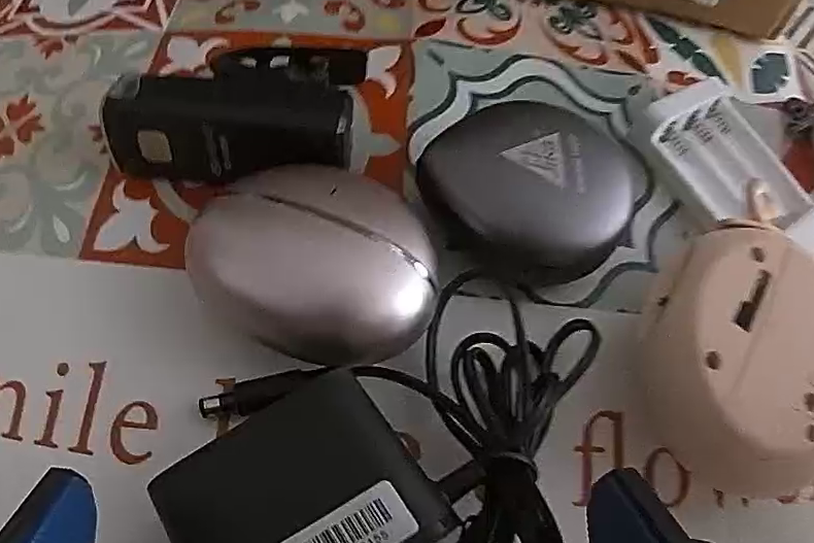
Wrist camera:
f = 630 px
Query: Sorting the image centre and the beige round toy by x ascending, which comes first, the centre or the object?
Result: the centre
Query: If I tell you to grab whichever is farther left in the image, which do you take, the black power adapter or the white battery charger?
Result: the black power adapter
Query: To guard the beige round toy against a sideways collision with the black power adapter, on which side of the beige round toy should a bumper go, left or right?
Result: left
